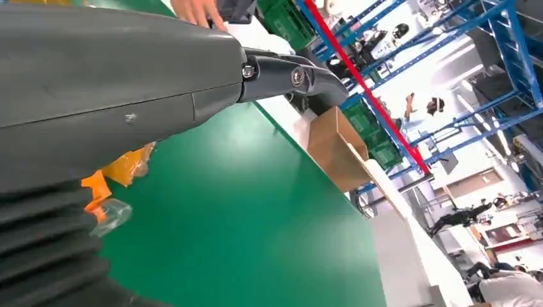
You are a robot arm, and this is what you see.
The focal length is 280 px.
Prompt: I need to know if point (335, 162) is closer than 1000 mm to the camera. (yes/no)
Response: yes

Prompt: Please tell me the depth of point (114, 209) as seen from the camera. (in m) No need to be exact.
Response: 0.28 m

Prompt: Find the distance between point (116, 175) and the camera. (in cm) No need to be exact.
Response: 32 cm

